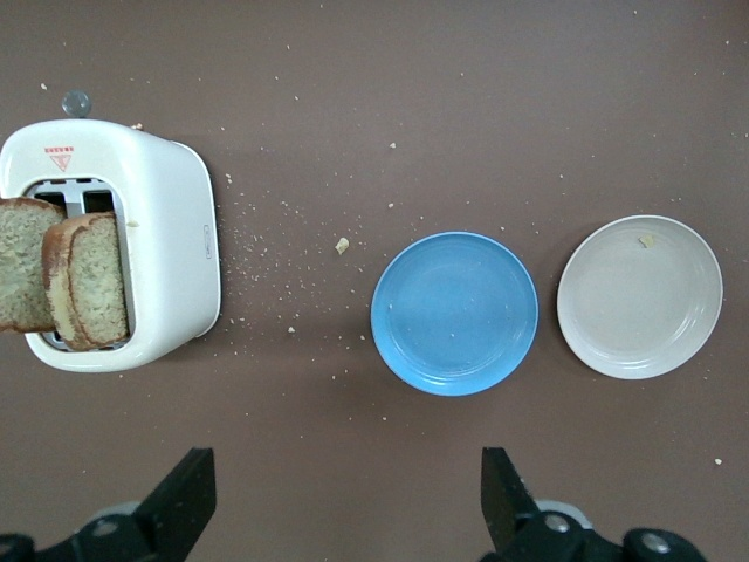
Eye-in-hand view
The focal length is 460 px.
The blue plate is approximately 19.8 cm in width.
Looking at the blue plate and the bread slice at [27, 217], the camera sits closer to the bread slice.
